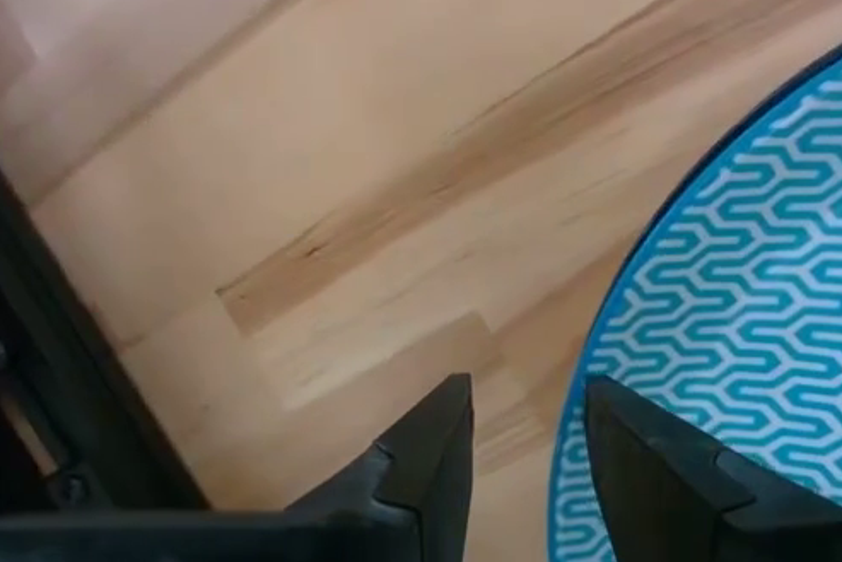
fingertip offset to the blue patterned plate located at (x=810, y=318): 6.7 cm right, 0.8 cm up, 2.3 cm forward
